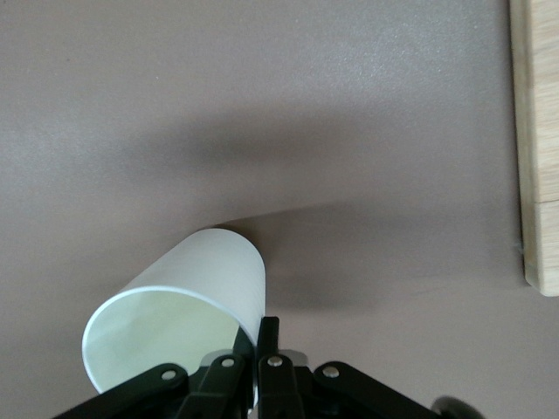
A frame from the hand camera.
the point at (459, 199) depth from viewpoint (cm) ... 18.4
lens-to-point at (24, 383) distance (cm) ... 26.7
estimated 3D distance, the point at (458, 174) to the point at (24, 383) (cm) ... 34.9
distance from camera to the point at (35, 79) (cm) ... 19.3
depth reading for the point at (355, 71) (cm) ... 17.1
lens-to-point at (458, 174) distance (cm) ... 18.0
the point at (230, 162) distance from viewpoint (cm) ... 19.4
